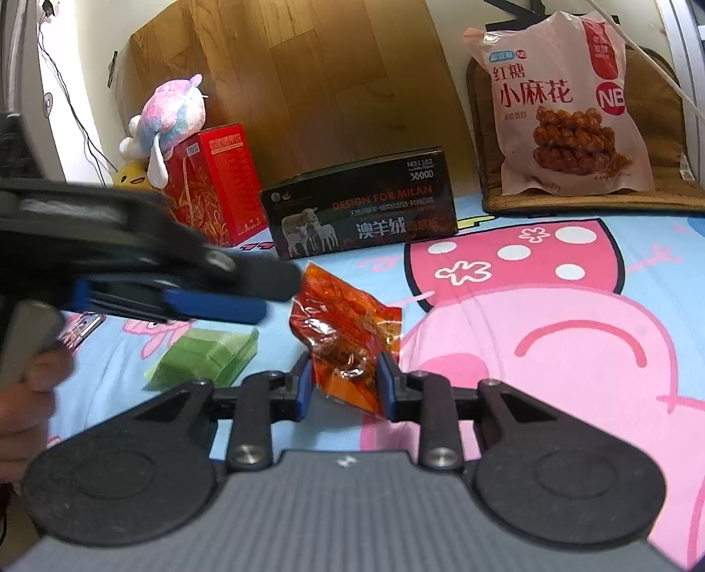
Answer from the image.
For the black sheep-print box at [358, 215] versus the bed at [551, 308], the deeper object is the black sheep-print box.
Looking at the phone at [80, 329] and the brown mat at [572, 200], the camera sits closer to the brown mat.
In camera coordinates, the green packet at [205, 359] has a depth of 7.7 inches.
The z-distance from the camera to the red gift box at [216, 185] is 18.6 inches.
